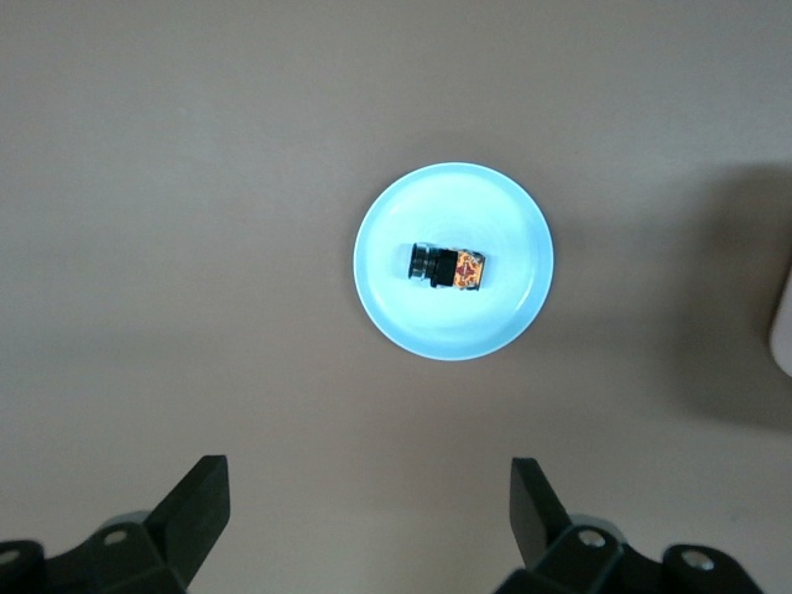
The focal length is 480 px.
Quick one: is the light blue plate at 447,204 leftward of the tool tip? no
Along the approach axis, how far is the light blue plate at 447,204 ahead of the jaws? 297 millimetres
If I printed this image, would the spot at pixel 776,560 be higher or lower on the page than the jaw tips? lower
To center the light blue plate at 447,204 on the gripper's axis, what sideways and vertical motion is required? right: 54 millimetres, up: 128 millimetres
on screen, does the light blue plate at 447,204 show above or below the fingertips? above
